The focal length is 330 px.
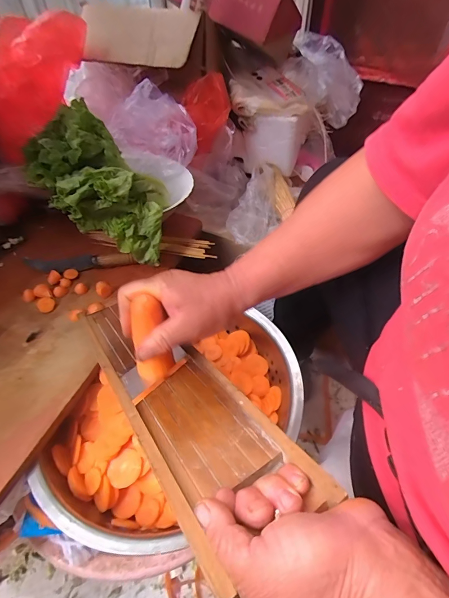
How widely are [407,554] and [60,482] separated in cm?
39.1

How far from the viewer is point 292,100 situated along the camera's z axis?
823mm

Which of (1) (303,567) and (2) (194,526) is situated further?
(2) (194,526)

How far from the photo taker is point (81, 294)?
547 mm

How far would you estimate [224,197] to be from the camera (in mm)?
853

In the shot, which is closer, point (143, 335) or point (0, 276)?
point (143, 335)

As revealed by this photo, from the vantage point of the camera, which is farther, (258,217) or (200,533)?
(258,217)

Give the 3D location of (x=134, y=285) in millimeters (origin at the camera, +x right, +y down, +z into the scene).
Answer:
(-87, -13, 325)

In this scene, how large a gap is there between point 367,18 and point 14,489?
2.018 m

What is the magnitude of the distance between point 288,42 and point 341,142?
413mm

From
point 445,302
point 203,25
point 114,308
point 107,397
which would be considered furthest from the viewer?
point 203,25

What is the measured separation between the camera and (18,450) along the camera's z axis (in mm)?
386

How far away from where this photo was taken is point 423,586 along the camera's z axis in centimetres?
16.1

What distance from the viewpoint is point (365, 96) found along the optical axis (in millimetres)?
1138

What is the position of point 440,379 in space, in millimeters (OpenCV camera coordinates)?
(95, 35, 147)

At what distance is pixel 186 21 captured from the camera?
2.337ft

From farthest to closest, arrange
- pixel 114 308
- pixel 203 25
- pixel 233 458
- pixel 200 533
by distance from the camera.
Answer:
pixel 203 25 → pixel 114 308 → pixel 233 458 → pixel 200 533

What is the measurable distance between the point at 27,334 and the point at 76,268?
0.455ft

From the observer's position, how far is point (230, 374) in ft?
1.679

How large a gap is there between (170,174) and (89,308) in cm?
33.4

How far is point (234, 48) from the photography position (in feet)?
3.008

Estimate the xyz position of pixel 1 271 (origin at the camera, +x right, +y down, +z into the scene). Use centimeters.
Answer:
(-37.3, -4.7, 56.6)

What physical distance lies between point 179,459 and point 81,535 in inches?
7.04
